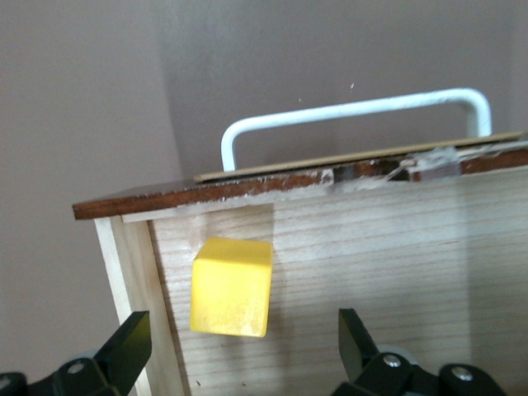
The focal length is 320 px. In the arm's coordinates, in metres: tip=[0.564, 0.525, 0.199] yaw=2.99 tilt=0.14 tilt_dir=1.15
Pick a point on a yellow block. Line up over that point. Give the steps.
Yellow block: at (232, 268)
Where the gripper would land: (248, 289)
Gap right in the image ≈ -0.010 m
Gap up in the image ≈ 0.013 m
Image right, in the arm's axes = (cos(yaw), sin(yaw)) = (cos(2.99), sin(2.99)) = (-0.989, 0.151)
Image up, in the arm's axes = (-sin(yaw), cos(yaw)) = (-0.151, -0.989)
Move = gap right × image right + gap up × image up = -0.010 × (-0.989, 0.151) + 0.013 × (-0.151, -0.989) = (0.008, -0.014) m
New position = tip + move = (0.564, 0.525) + (0.008, -0.014) = (0.572, 0.511) m
Distance to move = √(0.008² + (-0.014)²) = 0.016 m
Lined up before the move (within 0.02 m)? 0.016 < 0.02, so yes
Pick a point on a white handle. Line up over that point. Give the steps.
White handle: at (475, 103)
Where the gripper would land: (248, 289)
Gap right in the image ≈ 0.135 m
Gap up in the image ≈ 0.107 m
Image right, in the arm's axes = (cos(yaw), sin(yaw)) = (cos(2.99), sin(2.99)) = (-0.989, 0.151)
Image up, in the arm's axes = (-sin(yaw), cos(yaw)) = (-0.151, -0.989)
Move = gap right × image right + gap up × image up = 0.135 × (-0.989, 0.151) + 0.107 × (-0.151, -0.989) = (-0.150, -0.085) m
New position = tip + move = (0.564, 0.525) + (-0.150, -0.085) = (0.414, 0.440) m
Distance to move = √((-0.150)² + (-0.085)²) = 0.172 m
Lined up before the move (within 0.02 m)? 0.172 ≥ 0.02, so no
